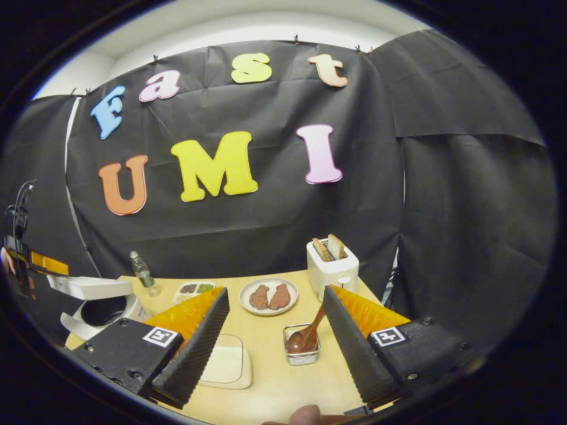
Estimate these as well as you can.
| depth reading for the wooden spoon at (309, 330) | 32.8 centimeters. |
| farthest of the spot at pixel (334, 163) and the toaster at (331, 269) | The spot at pixel (334, 163). |
| the spot at pixel (176, 280) depth value | 71.0 centimeters. |
